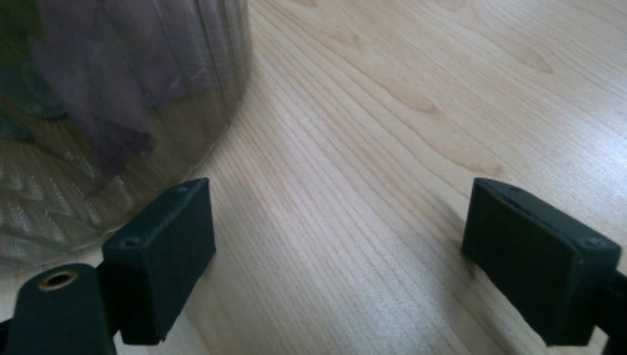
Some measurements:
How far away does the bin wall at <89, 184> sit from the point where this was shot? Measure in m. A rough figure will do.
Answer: about 0.08 m
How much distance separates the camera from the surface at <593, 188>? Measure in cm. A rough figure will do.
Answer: about 11 cm
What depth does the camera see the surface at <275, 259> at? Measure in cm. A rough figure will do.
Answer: about 10 cm
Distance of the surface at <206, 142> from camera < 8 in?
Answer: yep
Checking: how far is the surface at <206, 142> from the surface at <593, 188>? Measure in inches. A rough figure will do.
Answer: about 5 in
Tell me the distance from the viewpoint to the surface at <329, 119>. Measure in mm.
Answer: about 126 mm
